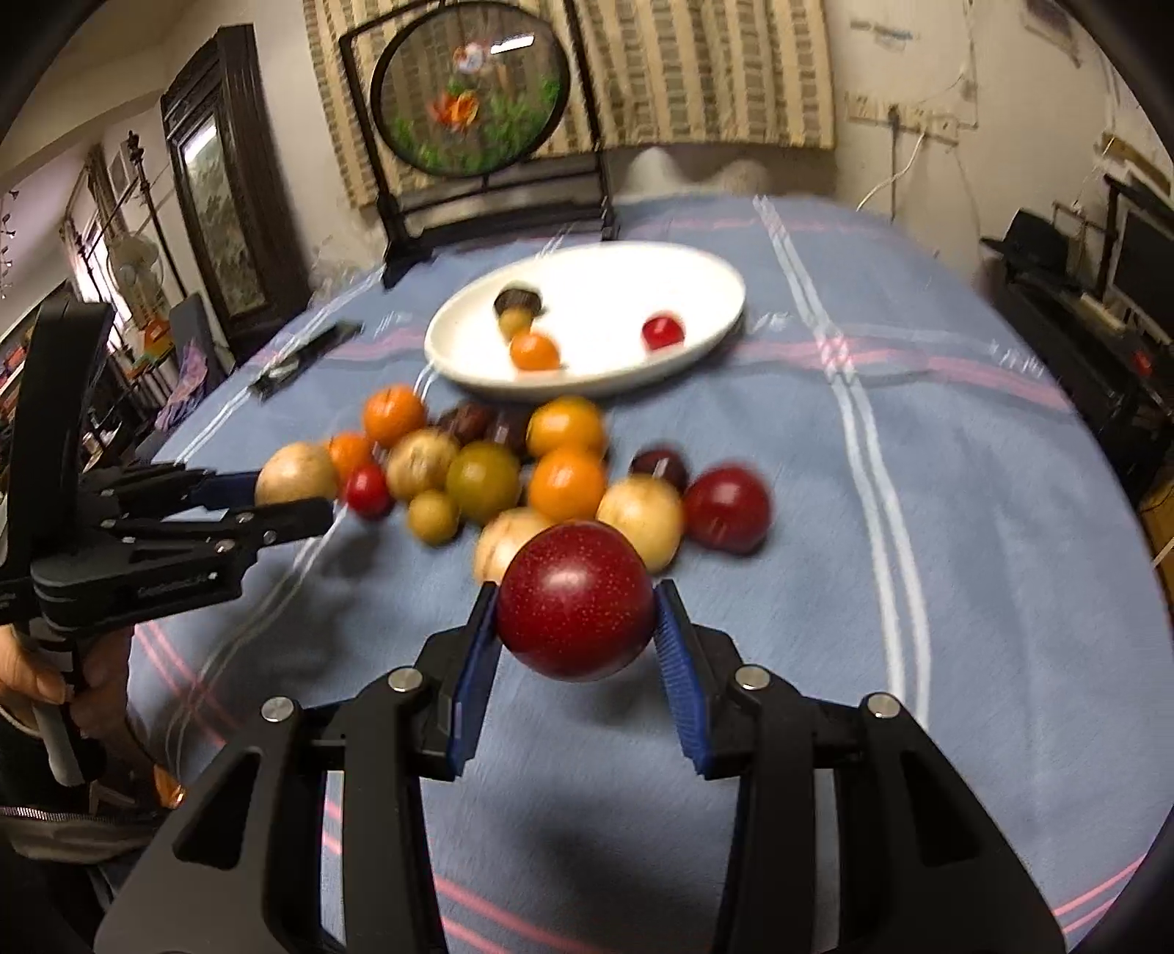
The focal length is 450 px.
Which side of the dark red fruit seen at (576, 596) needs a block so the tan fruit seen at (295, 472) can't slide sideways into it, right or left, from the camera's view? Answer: Left
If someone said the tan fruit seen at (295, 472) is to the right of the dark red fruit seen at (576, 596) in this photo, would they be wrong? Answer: Yes
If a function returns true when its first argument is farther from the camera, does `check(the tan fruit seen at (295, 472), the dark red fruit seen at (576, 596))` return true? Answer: Yes
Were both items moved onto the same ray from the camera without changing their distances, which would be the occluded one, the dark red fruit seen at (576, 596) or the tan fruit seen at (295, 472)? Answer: The tan fruit
